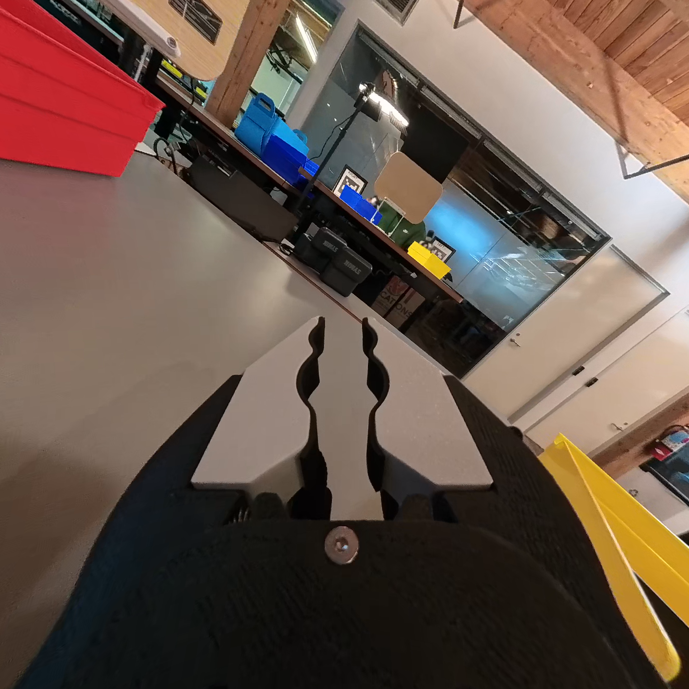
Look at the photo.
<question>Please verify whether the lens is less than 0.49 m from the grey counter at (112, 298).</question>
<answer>yes</answer>
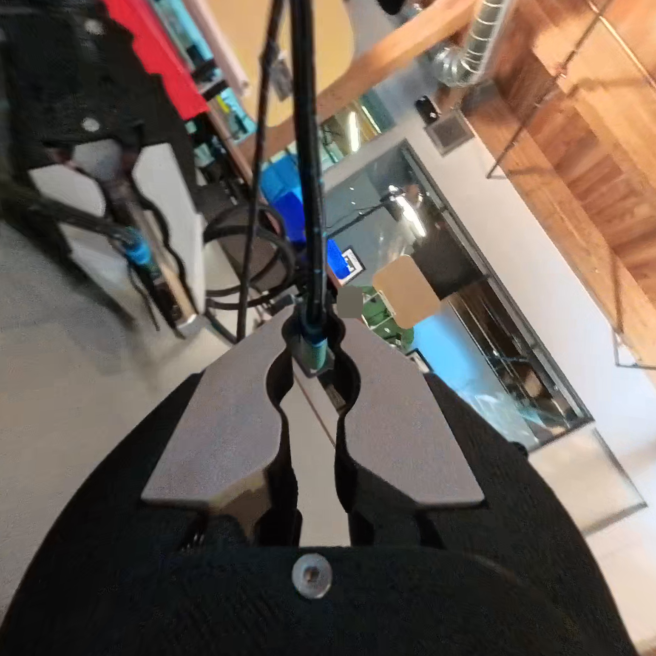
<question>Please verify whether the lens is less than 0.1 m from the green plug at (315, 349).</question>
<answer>no</answer>
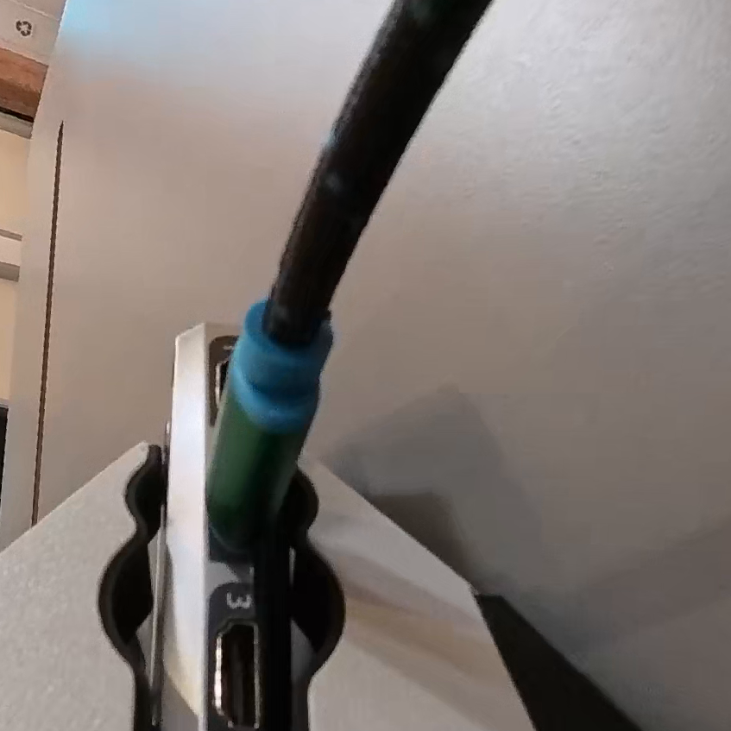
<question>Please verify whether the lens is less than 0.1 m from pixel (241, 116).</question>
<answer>no</answer>
